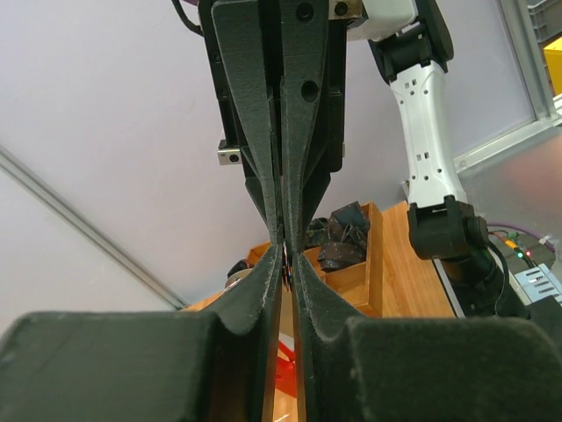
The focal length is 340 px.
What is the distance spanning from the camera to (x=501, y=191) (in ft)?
1.945

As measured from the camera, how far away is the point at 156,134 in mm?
744

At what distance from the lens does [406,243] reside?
63.8 cm

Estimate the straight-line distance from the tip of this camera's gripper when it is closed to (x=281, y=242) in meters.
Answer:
0.007

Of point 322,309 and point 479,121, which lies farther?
point 479,121

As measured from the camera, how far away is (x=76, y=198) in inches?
33.41

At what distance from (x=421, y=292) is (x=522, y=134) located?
392 millimetres

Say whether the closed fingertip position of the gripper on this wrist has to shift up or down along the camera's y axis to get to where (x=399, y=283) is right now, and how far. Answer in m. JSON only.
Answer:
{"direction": "down", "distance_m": 0.099}

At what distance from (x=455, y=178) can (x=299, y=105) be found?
0.348 meters

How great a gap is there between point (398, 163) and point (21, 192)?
2.869 feet

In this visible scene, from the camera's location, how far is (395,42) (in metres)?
0.462

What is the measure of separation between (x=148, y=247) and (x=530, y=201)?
861 millimetres

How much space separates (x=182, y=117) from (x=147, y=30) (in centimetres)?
16.9

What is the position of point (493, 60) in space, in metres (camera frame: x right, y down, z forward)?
(0.378, -0.281, 0.620)

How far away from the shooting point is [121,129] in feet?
2.433

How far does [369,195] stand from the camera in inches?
31.49

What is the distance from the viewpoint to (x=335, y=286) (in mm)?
638

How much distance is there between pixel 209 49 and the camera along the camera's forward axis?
0.168m

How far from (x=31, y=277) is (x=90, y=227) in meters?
0.191

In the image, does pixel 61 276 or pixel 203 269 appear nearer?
pixel 61 276

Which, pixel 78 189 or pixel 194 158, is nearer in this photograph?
pixel 194 158

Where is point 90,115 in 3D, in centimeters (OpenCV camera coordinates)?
(-41.9, -21.1, 72.7)

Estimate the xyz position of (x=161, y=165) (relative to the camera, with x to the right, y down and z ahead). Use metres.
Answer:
(-0.288, -0.111, 0.786)

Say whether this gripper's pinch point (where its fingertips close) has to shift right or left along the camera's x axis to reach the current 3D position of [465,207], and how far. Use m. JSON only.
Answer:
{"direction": "right", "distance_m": 0.225}

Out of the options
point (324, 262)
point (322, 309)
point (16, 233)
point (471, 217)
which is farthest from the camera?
point (16, 233)

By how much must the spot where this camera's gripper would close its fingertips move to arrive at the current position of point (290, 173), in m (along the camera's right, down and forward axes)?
(0.002, -0.037, 0.006)

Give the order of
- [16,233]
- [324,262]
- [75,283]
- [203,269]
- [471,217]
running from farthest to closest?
[203,269] > [75,283] > [16,233] > [324,262] > [471,217]
